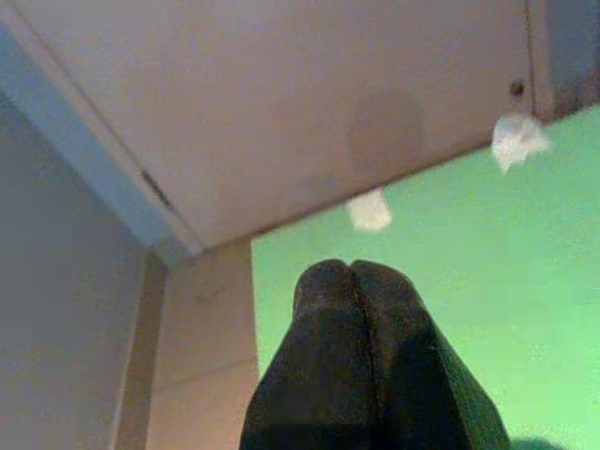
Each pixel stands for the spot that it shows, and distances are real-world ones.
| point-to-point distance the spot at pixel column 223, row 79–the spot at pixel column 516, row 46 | 54 cm |
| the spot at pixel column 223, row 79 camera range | 91 cm |
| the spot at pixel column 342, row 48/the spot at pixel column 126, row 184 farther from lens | the spot at pixel column 126, row 184 |
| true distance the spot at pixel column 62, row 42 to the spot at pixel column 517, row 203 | 78 cm |
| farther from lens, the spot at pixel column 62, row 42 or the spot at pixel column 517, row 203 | the spot at pixel column 62, row 42 |
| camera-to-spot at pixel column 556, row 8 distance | 89 cm |
